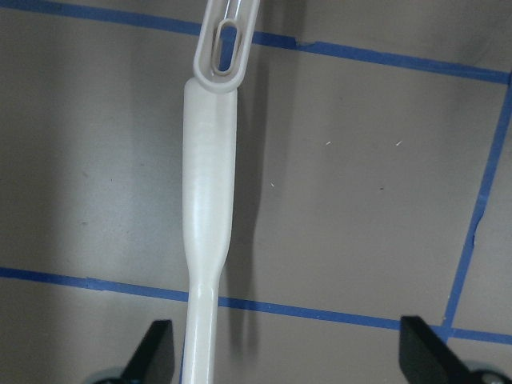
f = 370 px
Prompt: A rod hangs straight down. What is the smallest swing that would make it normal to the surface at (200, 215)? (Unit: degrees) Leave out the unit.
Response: 8

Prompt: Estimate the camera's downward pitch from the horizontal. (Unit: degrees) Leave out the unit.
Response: 79

